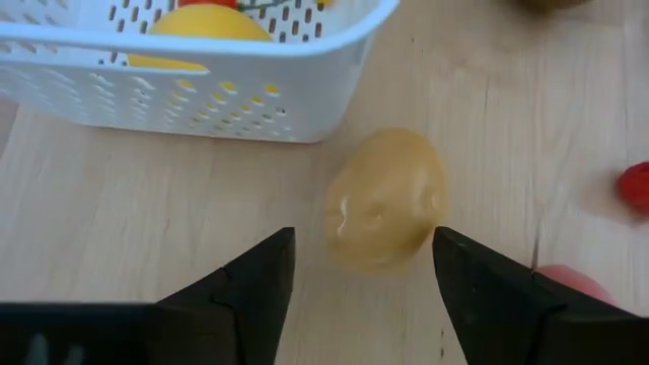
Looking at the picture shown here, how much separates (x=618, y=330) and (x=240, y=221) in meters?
0.120

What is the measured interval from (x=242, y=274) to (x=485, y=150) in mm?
121

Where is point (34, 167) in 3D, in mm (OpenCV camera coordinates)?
(-125, -8, 139)

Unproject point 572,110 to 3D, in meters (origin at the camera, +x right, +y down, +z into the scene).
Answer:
(0.114, -0.035, 0.151)

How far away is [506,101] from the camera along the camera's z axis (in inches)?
5.93

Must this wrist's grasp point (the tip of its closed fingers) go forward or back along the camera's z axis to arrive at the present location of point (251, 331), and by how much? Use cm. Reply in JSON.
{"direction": "back", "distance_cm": 3.9}

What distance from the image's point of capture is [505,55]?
0.155 metres

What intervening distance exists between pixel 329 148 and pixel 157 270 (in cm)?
8.7

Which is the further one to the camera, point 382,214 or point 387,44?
point 387,44

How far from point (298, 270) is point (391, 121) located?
0.076 m

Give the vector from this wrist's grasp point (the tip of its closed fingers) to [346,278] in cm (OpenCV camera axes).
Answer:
(-0.2, 1.9, 2.4)

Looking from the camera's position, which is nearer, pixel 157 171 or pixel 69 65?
pixel 69 65

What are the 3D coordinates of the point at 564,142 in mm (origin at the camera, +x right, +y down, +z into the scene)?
(108, -20, 148)

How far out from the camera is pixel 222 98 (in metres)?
0.089

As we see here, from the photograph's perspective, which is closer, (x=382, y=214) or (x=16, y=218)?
(x=382, y=214)

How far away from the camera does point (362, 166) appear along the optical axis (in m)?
0.117

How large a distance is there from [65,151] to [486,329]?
170 mm

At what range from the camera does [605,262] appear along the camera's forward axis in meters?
0.138

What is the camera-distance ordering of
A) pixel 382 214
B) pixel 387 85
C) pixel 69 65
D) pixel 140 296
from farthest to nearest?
pixel 387 85 → pixel 140 296 → pixel 382 214 → pixel 69 65

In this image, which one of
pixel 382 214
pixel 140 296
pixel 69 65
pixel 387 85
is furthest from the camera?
pixel 387 85

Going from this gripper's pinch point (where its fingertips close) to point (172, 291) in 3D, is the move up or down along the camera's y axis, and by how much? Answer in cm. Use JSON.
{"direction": "down", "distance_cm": 2.3}

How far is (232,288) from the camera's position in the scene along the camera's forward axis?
0.217 ft

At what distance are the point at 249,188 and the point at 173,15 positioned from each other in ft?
0.223

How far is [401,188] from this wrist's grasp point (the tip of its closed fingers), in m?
0.023

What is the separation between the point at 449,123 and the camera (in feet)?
0.485

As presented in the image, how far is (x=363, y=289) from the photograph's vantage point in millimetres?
133

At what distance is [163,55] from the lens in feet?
0.211
